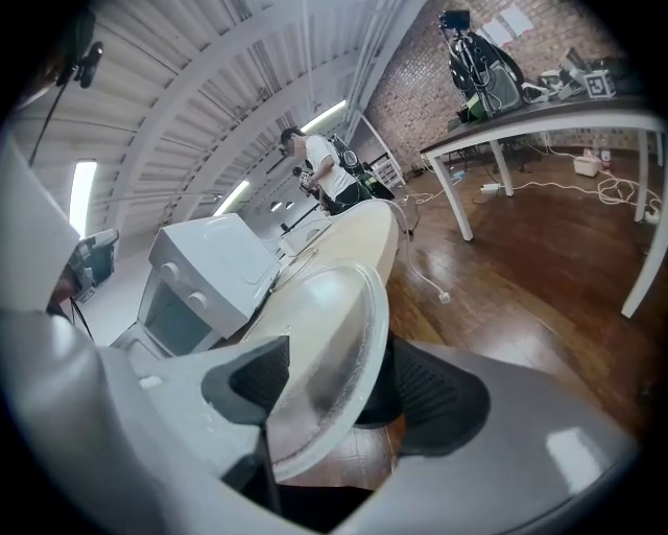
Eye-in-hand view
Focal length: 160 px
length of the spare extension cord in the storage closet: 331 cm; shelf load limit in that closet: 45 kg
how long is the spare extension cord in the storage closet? 331 cm
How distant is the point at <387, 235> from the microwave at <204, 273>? 279 millimeters
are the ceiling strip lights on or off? they're on
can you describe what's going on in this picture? a gripper is holding a clear round plate near a pale table with a white appliance with two knobs on it. a person in a white t-shirt stands further back, and there's a dark-topped desk with gear on it to the right. the room has a brick wall, a wood floor and a white arched ceiling with strip lights.
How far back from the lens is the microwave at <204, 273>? 206 millimeters
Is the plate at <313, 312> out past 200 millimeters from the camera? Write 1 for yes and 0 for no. 0
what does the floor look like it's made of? wood
